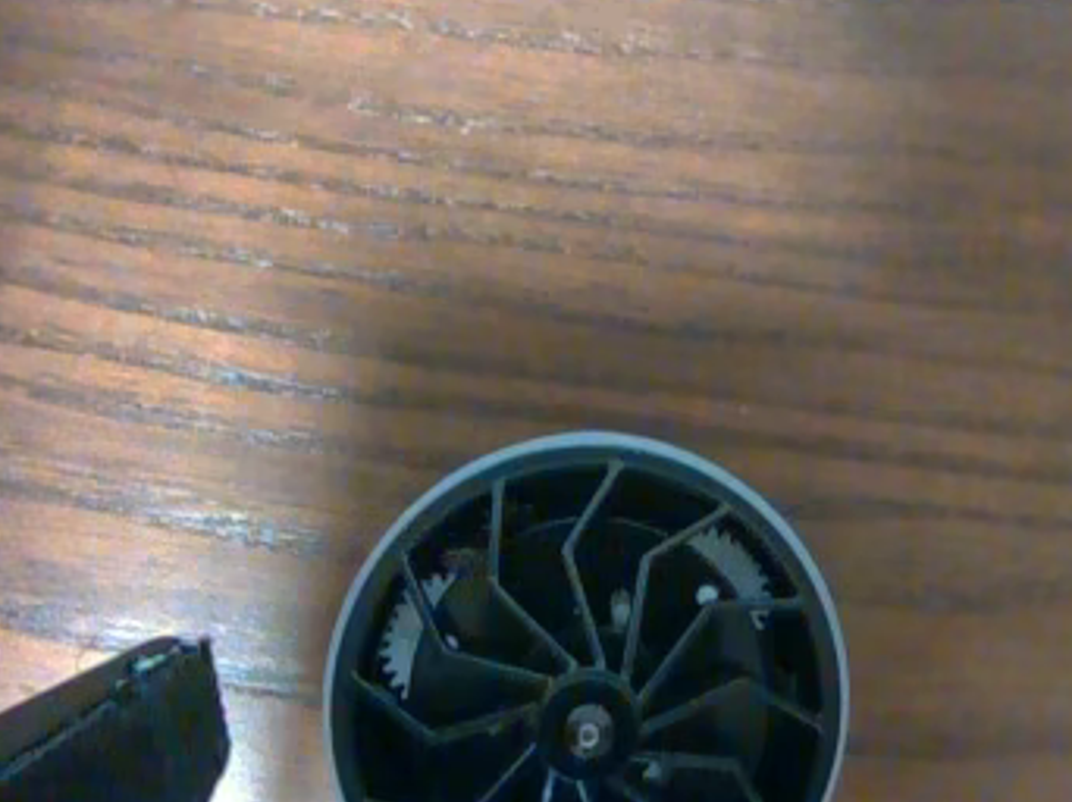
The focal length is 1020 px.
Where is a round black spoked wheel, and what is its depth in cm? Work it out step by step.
Position in the image: (584, 684)
Edges: (327, 681), (844, 681)
Apparent size = 844 - 327 = 517 px
Real size ≈ 5.0 cm
Distance from the camera = focal length · real size / apparent size = 1020 · 5.0 / 517 = 9.9 cm
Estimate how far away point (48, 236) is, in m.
0.124
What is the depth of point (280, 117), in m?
0.128
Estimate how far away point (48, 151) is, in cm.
12.5
